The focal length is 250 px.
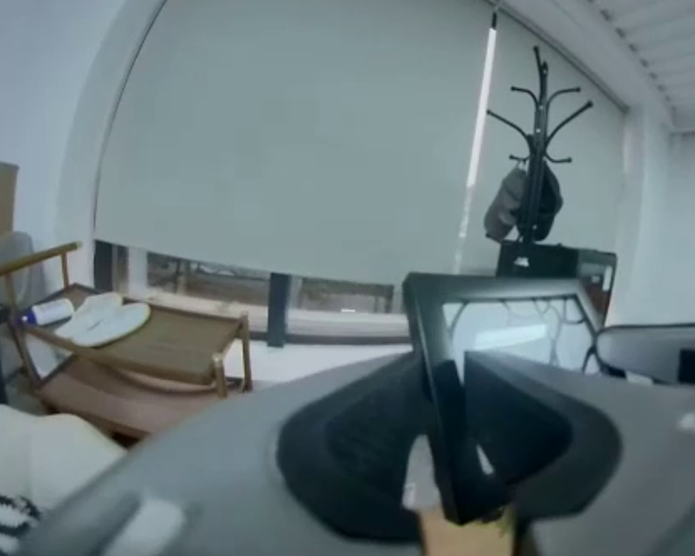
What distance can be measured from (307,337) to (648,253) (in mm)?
2849

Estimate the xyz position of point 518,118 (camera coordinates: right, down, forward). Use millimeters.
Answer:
(896, -875, 982)

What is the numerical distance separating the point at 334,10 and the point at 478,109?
2.783ft

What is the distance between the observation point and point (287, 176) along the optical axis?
0.971 metres

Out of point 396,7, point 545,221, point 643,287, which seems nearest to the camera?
point 545,221

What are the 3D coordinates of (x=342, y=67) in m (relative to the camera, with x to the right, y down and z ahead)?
(-0.082, -0.858, 0.858)

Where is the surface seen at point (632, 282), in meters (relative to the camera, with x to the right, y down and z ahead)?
(2.276, 0.178, 1.251)

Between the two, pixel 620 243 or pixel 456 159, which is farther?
pixel 620 243

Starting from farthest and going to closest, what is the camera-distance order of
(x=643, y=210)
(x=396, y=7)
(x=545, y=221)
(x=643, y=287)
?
(x=643, y=287) → (x=643, y=210) → (x=396, y=7) → (x=545, y=221)

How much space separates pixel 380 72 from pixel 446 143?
44.4cm

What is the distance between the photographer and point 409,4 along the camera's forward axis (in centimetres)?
76.6

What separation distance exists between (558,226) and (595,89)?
127.0 centimetres

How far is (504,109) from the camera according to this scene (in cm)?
96.4

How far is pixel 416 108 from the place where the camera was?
93.6cm

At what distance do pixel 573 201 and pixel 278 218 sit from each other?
5.767 feet

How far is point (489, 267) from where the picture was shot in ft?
3.944

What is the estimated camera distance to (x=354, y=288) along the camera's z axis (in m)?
1.276

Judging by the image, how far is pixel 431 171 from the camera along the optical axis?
1.028 metres

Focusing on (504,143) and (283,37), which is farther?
(504,143)

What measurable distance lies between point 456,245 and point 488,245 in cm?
20.1

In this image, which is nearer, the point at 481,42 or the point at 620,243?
the point at 481,42

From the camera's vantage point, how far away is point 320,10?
765 mm

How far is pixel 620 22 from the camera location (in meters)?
0.461
